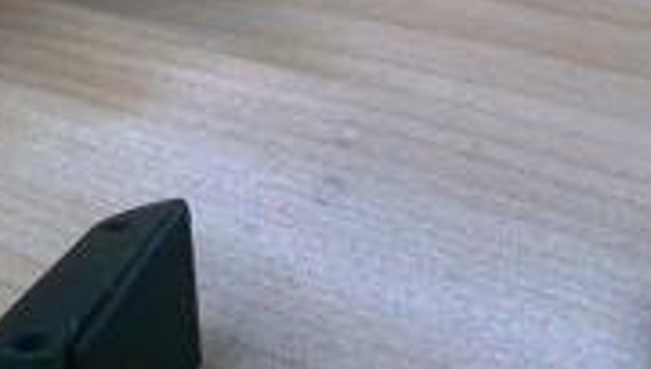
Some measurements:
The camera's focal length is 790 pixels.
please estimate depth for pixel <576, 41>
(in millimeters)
126 mm.

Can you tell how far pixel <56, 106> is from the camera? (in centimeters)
13 cm.

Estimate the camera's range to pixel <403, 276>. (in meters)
0.11 m.

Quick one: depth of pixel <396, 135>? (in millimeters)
119 mm.

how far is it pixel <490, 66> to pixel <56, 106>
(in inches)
3 in.

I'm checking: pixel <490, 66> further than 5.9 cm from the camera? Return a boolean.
True

